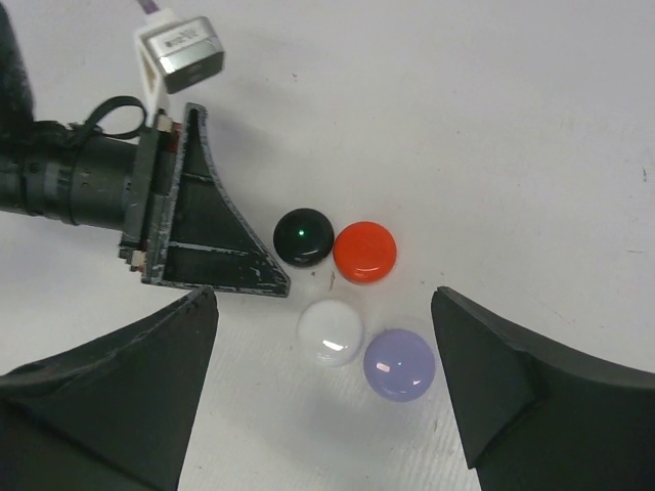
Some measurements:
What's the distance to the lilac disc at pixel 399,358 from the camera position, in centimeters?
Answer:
approximately 27.2 centimeters
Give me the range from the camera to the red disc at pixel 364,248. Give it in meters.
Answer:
approximately 0.304 meters
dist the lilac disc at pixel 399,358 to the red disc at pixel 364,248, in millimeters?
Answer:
approximately 85 millimeters
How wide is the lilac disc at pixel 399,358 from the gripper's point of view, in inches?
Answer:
approximately 1.9 inches
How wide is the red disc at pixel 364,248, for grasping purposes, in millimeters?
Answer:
approximately 48 millimeters
